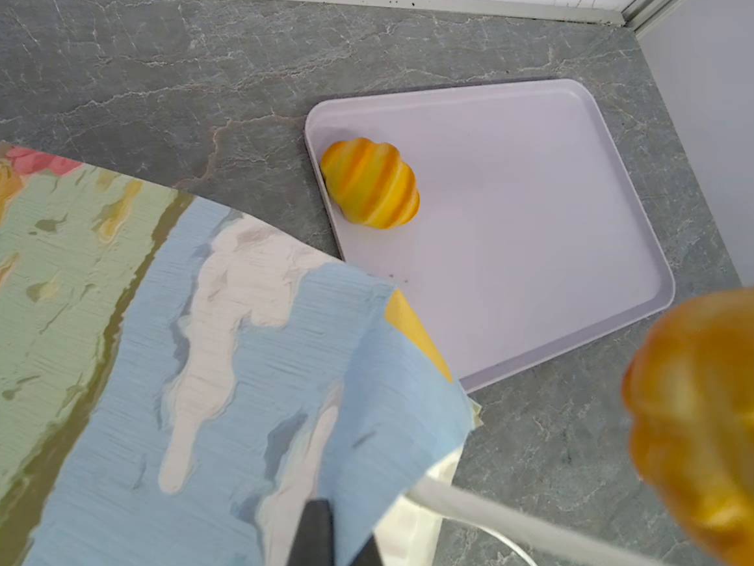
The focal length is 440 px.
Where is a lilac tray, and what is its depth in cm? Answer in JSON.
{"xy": [526, 263], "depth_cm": 43.9}
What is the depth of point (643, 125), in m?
0.573
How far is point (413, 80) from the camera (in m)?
0.462
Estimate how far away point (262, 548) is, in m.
0.138
